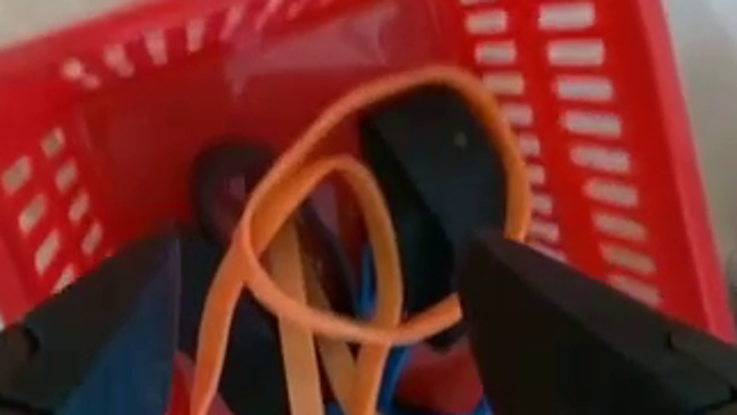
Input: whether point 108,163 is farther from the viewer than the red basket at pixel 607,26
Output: Yes
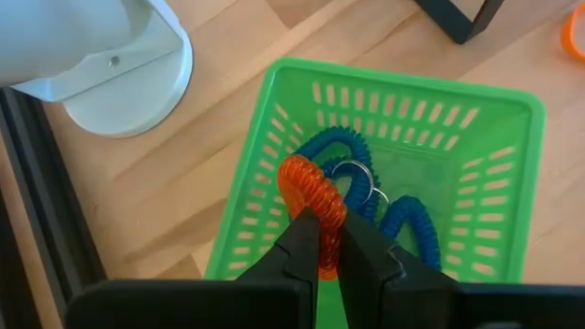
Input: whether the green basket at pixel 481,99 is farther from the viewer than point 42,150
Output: No
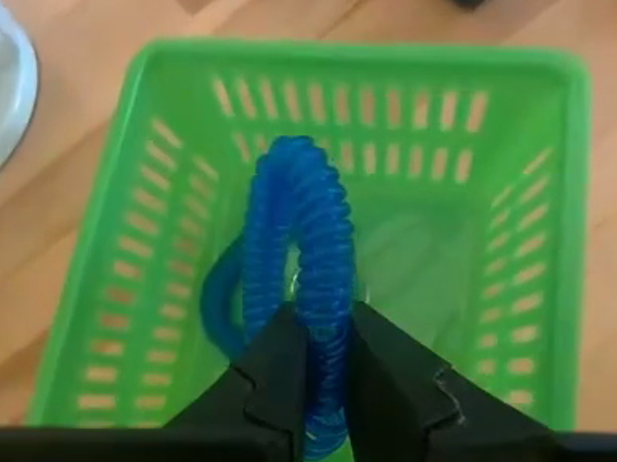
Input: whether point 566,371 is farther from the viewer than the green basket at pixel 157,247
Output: No
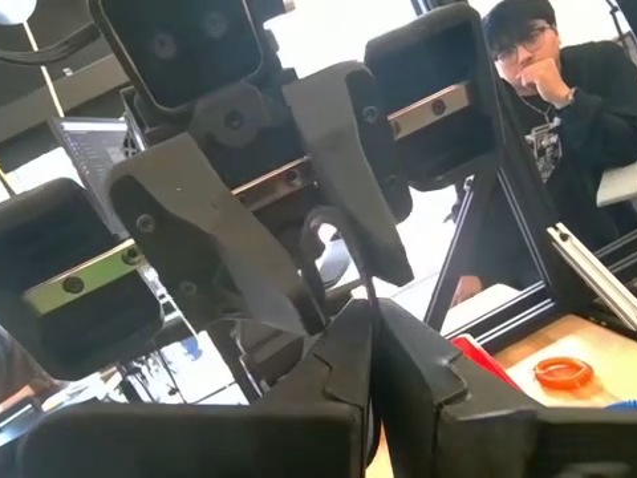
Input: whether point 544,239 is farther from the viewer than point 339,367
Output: Yes
